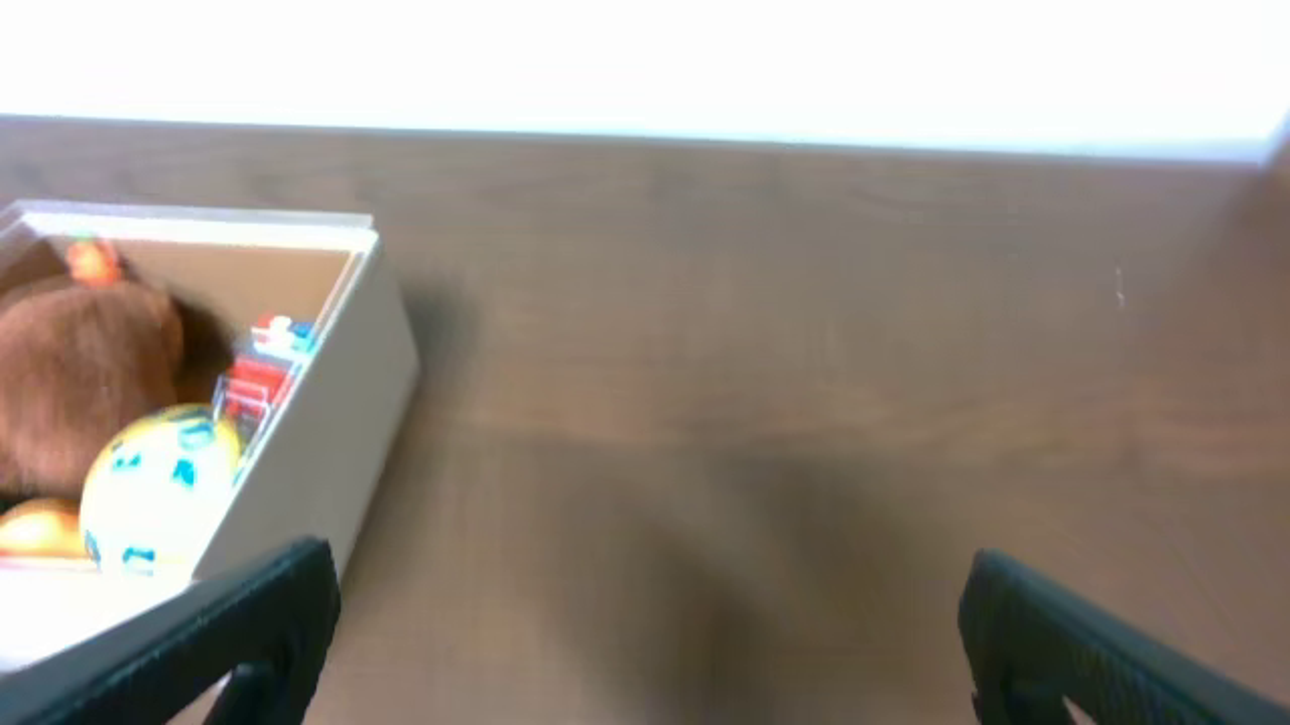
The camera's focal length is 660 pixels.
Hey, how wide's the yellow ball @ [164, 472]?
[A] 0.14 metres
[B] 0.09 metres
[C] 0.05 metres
C
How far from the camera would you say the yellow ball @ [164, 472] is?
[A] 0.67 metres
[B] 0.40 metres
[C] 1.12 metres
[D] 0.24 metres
D
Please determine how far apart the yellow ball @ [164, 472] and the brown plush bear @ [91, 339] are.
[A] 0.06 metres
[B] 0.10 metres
B
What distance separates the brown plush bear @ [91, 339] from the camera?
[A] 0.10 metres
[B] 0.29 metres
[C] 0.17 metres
B
